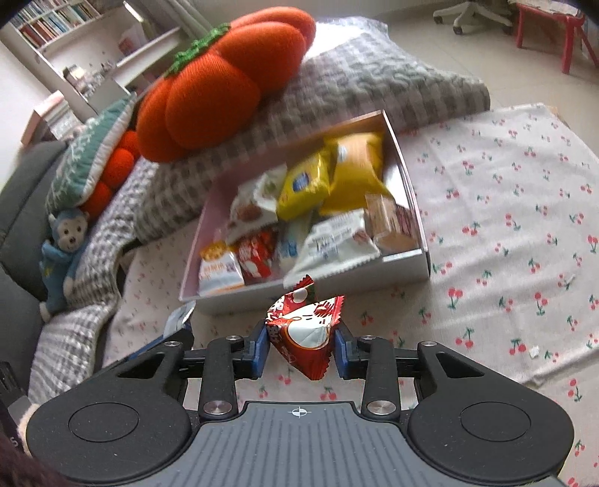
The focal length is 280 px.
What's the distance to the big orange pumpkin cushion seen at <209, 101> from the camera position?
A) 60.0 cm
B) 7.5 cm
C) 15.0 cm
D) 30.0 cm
D) 30.0 cm
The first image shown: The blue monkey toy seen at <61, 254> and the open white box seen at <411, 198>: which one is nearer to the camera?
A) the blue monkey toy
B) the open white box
B) the open white box
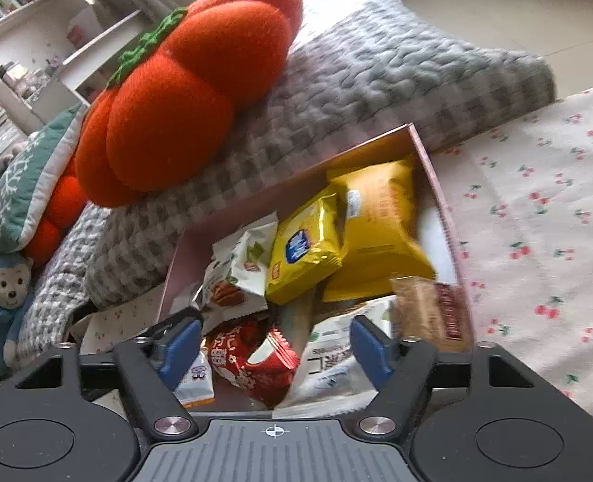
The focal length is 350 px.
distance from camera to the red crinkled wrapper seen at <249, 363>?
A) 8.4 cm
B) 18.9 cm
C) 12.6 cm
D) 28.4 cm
B) 18.9 cm
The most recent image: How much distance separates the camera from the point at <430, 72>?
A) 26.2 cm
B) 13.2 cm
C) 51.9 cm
A) 26.2 cm
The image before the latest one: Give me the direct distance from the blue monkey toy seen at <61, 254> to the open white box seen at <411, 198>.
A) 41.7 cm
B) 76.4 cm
B) 76.4 cm
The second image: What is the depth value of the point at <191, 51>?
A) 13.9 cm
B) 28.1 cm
B) 28.1 cm
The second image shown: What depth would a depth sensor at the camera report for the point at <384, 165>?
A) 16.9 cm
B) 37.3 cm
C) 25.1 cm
C) 25.1 cm
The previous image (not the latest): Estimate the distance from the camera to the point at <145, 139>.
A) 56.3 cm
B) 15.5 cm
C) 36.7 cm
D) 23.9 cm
C) 36.7 cm
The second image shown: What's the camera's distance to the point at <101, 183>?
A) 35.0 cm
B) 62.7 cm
A) 35.0 cm
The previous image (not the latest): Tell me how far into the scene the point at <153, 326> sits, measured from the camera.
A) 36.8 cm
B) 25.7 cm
A) 36.8 cm
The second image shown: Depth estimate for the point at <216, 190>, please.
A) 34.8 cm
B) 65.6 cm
A) 34.8 cm
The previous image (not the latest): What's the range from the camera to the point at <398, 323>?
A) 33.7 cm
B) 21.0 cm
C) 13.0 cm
B) 21.0 cm
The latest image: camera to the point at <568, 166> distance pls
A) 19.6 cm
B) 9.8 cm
A) 19.6 cm
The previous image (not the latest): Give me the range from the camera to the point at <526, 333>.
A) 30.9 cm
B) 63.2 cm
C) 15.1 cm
C) 15.1 cm
